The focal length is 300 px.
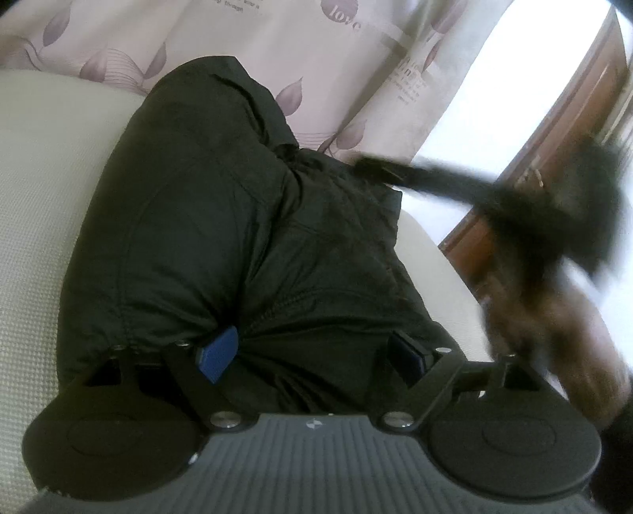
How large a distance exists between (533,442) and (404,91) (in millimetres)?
613

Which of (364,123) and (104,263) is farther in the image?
(364,123)

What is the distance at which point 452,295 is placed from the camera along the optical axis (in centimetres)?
57.5

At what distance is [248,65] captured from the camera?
438 millimetres

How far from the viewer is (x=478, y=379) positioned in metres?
0.079

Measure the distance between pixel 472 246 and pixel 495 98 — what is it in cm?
61.1

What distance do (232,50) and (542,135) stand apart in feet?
3.431

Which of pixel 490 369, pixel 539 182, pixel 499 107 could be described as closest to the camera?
pixel 490 369

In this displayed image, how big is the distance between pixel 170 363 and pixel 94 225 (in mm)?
105

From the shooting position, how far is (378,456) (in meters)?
0.049

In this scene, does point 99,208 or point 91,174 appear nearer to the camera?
point 99,208

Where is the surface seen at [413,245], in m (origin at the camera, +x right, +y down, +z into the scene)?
(0.230, -0.044, 0.637)

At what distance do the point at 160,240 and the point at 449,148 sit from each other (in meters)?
0.822

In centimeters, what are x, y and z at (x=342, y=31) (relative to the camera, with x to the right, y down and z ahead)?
(5.7, -44.5, 42.5)

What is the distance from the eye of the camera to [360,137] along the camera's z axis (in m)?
0.592

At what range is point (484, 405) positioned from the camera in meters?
0.059

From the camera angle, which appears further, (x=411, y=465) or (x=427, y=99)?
(x=427, y=99)

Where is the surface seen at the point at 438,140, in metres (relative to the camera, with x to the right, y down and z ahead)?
(0.347, -0.342, 0.698)

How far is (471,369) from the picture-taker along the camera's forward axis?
8.1cm

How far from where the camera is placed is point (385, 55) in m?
0.482

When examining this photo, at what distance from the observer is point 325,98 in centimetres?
53.7

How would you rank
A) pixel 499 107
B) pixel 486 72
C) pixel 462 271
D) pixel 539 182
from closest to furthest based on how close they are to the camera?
pixel 486 72, pixel 499 107, pixel 539 182, pixel 462 271

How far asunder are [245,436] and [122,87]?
23.22 inches
